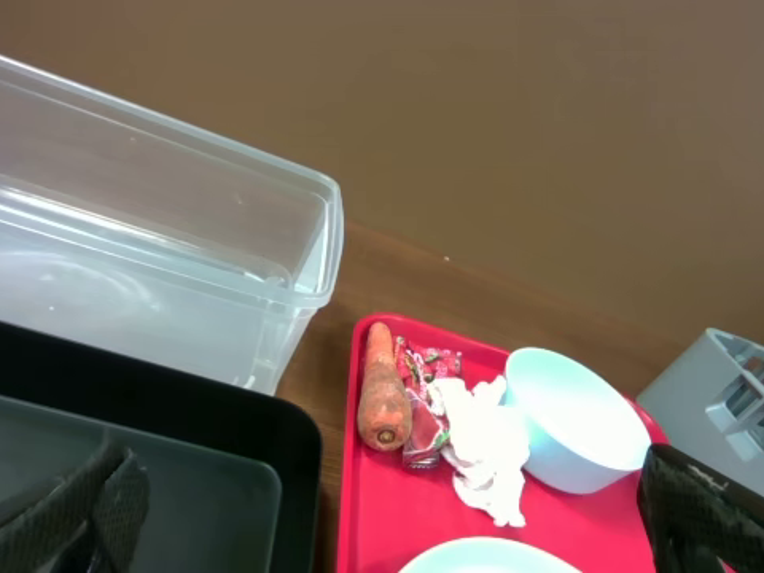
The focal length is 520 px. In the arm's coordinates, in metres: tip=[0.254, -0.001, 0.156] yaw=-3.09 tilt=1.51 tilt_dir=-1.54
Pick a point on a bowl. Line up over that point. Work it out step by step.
Bowl: pixel (584, 424)
Going straight down, the gripper lands: below the picture
Offset right in the picture: about 0.226 m
Offset up in the picture: about 0.237 m
Picture right, in the arm's axes = (cos(yaw), sin(yaw)) = (cos(-3.09), sin(-3.09)) = (-0.999, -0.052)
Picture up, in the arm's axes = (-sin(yaw), cos(yaw)) = (0.052, -0.999)
Move = offset right * picture right + offset up * picture up = 0.226 * (-0.999, -0.052) + 0.237 * (0.052, -0.999) = (-0.213, -0.249) m
Goal = tip + move = (0.254, -0.001) + (-0.213, -0.249) = (0.041, -0.250) m
Length of the move = sqrt((-0.213)^2 + (-0.249)^2) = 0.328 m
Lined up before the move (within 0.02 m)? 0.328 >= 0.02, so no
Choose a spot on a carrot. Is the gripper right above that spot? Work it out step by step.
Carrot: pixel (382, 414)
Going straight down, the gripper lands: below the picture
Offset right in the picture: about 0.051 m
Offset up in the picture: about 0.167 m
Picture right, in the arm's axes = (cos(yaw), sin(yaw)) = (cos(-3.09), sin(-3.09)) = (-0.999, -0.052)
Picture up, in the arm's axes = (-sin(yaw), cos(yaw)) = (0.052, -0.999)
Move = offset right * picture right + offset up * picture up = 0.051 * (-0.999, -0.052) + 0.167 * (0.052, -0.999) = (-0.042, -0.169) m
Goal = tip + move = (0.254, -0.001) + (-0.042, -0.169) = (0.212, -0.170) m
Length of the move = sqrt((-0.042)^2 + (-0.169)^2) = 0.174 m
Lined up (within 0.02 m)? 0.174 >= 0.02, so no
